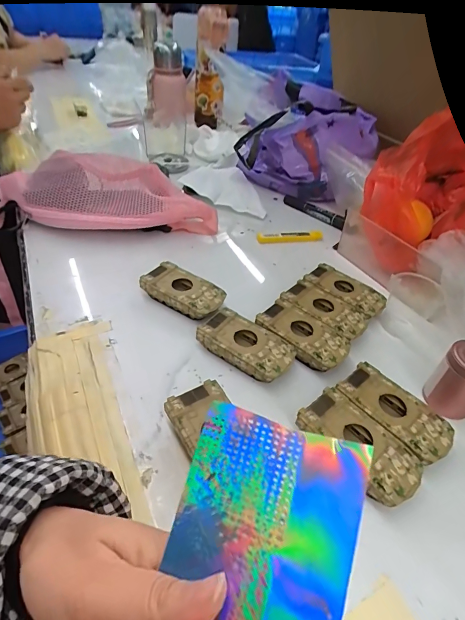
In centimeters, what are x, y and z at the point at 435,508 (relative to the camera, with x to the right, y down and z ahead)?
(15.5, 15.2, 27.8)

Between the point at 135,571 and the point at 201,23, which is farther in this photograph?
the point at 201,23

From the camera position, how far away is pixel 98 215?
500mm

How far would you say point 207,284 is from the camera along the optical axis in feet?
1.404

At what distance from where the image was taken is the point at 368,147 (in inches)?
26.00

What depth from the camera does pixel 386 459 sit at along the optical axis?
0.285 meters

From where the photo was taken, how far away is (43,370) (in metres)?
0.352

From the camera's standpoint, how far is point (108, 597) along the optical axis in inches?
5.68

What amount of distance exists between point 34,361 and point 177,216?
0.906 feet

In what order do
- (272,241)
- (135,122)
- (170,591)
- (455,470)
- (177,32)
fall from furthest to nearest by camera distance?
(177,32) → (135,122) → (272,241) → (455,470) → (170,591)

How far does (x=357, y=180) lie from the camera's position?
0.569 metres

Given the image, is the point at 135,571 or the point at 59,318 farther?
the point at 59,318

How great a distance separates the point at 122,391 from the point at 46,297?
0.171 m

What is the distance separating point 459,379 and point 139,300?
34.3 centimetres

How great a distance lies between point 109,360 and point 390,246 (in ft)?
1.226

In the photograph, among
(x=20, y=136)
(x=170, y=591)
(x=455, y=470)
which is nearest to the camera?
(x=170, y=591)

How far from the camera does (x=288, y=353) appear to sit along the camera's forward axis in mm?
364

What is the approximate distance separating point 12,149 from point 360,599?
832 mm

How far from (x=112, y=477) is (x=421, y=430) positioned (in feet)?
0.814

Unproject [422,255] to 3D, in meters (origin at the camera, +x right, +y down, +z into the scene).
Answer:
(0.223, -0.064, 0.427)

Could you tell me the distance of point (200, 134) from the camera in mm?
790

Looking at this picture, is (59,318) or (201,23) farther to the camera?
(201,23)

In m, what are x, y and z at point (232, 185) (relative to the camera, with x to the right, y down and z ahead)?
(0.000, -0.219, 0.644)
